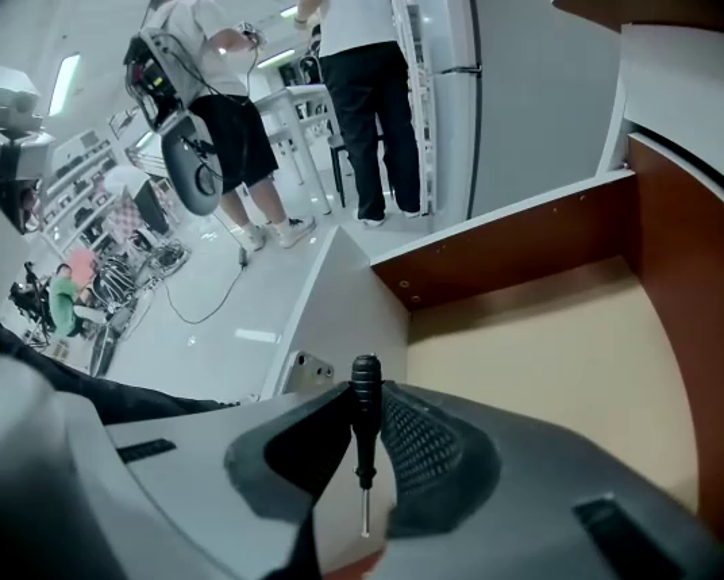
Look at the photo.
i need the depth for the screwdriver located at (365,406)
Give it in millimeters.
The camera sees the screwdriver located at (365,406) at a depth of 104 millimeters.
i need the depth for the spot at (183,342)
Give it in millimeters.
The camera sees the spot at (183,342) at a depth of 891 millimeters.
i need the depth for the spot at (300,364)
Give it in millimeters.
The camera sees the spot at (300,364) at a depth of 119 millimeters.
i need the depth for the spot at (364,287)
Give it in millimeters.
The camera sees the spot at (364,287) at a depth of 205 millimeters.
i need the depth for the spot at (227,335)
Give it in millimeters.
The camera sees the spot at (227,335) at a depth of 855 millimeters.
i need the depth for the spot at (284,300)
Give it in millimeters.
The camera sees the spot at (284,300) at a depth of 917 millimeters.
